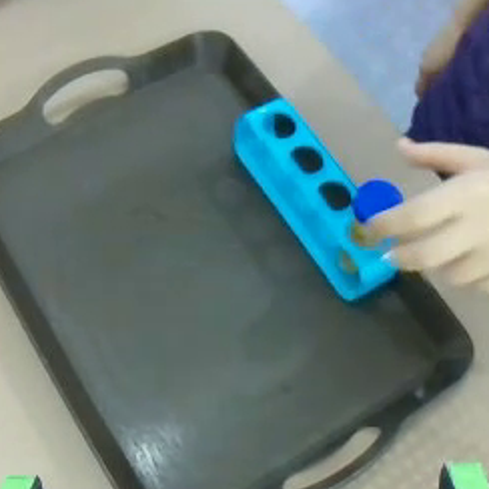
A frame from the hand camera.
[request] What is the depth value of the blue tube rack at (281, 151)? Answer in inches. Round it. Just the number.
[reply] 22
